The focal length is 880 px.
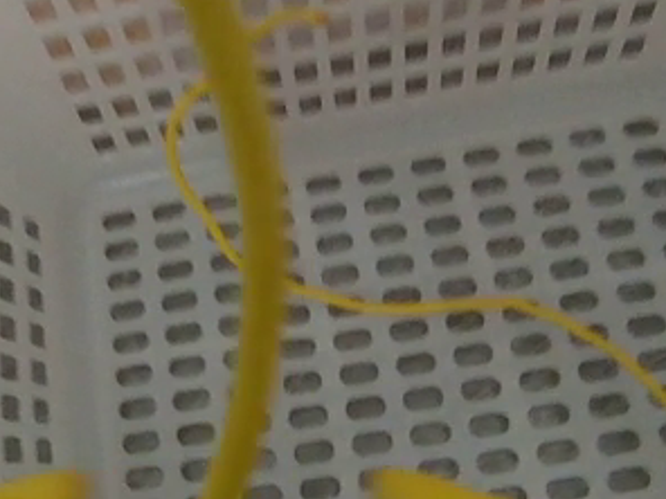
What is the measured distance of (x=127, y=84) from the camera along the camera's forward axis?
9.30 inches

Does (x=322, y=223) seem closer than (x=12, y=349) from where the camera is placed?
No

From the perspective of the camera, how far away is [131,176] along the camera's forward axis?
0.264m

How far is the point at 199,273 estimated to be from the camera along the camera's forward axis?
0.844 feet

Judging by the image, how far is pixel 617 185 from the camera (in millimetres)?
261

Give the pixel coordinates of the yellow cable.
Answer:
[232, 232]

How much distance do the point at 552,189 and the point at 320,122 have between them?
0.228ft

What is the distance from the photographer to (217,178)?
0.263 metres

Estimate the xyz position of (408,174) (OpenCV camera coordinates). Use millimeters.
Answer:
(22, -23, 264)

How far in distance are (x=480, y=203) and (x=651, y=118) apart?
5.6 cm

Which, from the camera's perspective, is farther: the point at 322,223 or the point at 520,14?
the point at 322,223

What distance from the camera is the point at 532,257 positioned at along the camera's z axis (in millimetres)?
256

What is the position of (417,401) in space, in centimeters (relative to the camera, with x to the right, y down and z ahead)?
(2.2, 4.1, 25.0)

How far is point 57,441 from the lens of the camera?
234mm

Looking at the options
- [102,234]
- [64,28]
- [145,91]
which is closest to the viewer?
[64,28]

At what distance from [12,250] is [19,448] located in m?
0.052

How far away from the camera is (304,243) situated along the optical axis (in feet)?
0.849

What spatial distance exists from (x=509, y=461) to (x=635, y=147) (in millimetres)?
97
